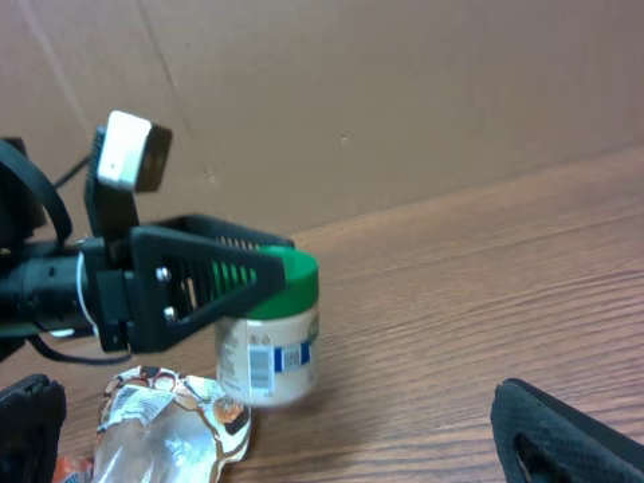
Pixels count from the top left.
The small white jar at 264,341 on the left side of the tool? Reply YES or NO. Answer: YES
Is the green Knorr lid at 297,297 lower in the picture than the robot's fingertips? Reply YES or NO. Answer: NO.
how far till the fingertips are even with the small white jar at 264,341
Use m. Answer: Something like 0.12 m.
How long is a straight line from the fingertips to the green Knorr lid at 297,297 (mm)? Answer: Distance is 146 mm.
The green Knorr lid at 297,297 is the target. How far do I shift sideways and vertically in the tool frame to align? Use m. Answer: Go 0.01 m right and 0.06 m down.
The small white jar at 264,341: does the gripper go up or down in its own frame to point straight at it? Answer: Move the gripper down.
